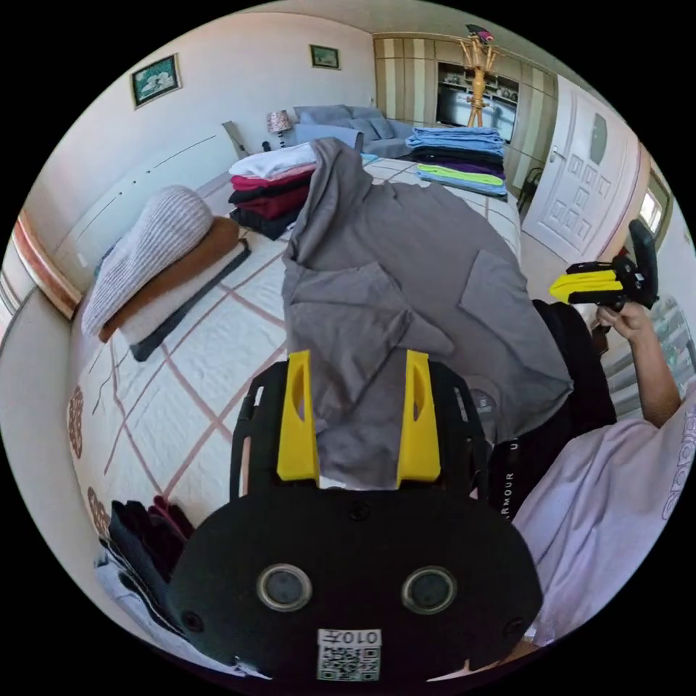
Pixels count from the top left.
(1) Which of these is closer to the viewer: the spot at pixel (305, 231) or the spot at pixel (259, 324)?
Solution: The spot at pixel (259, 324).
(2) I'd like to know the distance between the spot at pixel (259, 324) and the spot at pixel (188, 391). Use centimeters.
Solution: 17.9 centimetres.
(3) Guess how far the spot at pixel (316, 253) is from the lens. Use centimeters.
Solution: 40.4 centimetres.
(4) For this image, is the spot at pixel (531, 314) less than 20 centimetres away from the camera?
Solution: No.
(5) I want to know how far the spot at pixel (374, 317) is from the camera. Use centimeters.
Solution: 32.6 centimetres.
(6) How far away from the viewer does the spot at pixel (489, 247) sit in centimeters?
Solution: 39.9 centimetres.
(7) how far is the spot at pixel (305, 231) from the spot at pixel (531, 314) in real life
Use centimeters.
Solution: 53.6 centimetres.
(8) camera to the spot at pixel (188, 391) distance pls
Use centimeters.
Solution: 29.1 centimetres.
